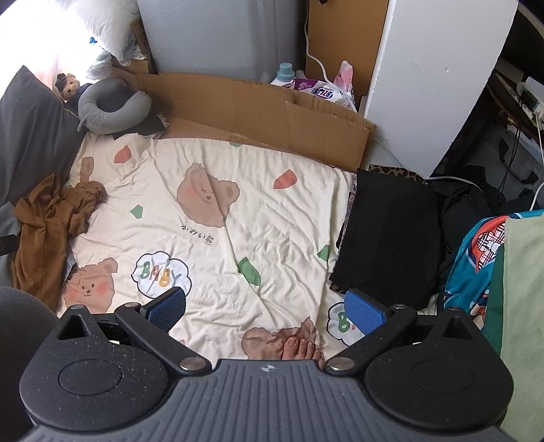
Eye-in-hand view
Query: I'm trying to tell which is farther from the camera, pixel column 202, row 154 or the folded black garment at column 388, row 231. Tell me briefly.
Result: Farther: pixel column 202, row 154
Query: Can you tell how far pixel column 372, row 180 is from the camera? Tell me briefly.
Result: Depth: 59.4 cm.
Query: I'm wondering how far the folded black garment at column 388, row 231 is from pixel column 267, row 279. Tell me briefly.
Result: Around 30.4 cm, point to point.
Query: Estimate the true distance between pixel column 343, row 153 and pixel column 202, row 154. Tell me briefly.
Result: Around 43.7 cm.
